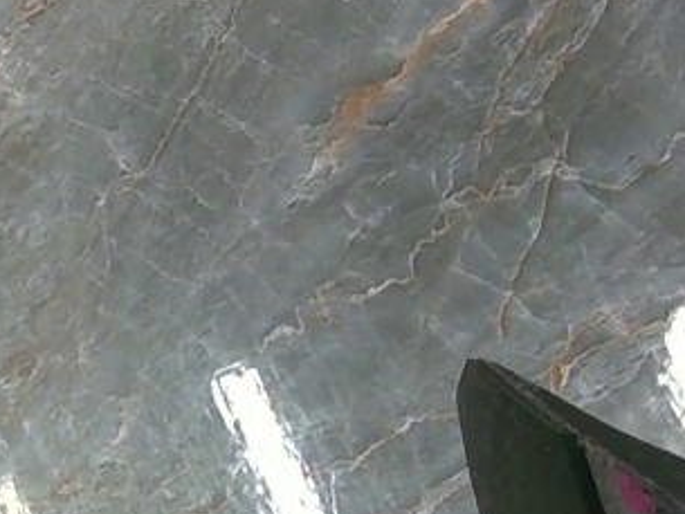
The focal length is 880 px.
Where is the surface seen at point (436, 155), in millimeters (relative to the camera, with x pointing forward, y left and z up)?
(239, -24, 27)

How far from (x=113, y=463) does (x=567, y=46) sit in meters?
0.177

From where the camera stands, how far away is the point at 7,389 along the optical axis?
27.5cm

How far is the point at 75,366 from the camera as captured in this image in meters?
0.268

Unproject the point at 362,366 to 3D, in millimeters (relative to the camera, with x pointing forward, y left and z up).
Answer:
(247, -5, -31)

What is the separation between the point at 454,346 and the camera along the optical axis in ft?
0.789

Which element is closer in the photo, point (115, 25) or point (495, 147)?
point (495, 147)

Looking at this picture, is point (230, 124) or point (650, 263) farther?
point (230, 124)

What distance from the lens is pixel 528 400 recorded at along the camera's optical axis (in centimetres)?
12.6

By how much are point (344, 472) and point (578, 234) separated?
3.55 inches

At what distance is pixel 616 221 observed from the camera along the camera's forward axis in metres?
0.229

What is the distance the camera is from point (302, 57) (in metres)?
0.246

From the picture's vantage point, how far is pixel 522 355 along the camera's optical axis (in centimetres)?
23.7

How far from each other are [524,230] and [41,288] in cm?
14.7

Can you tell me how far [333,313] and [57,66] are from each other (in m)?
0.115

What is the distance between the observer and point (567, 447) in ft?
0.360

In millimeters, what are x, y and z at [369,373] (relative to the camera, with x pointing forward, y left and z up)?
(246, -7, -32)

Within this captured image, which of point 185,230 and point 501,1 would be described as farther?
point 185,230

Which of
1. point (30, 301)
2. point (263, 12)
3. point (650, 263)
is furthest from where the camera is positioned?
point (30, 301)

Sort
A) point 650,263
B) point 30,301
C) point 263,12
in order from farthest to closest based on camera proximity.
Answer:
point 30,301 → point 263,12 → point 650,263

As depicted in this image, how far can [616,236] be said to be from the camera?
23.0cm

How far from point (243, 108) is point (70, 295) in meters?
0.080
